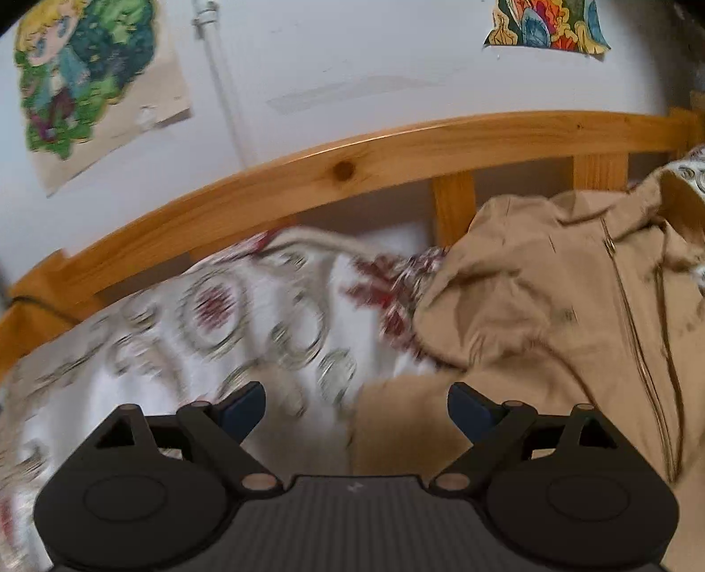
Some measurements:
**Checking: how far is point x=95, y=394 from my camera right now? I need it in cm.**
17.4

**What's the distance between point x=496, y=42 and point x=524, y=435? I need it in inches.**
16.8

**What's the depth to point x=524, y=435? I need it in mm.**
73

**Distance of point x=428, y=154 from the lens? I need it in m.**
0.298

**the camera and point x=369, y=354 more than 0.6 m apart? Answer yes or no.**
No

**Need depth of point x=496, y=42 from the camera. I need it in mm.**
295

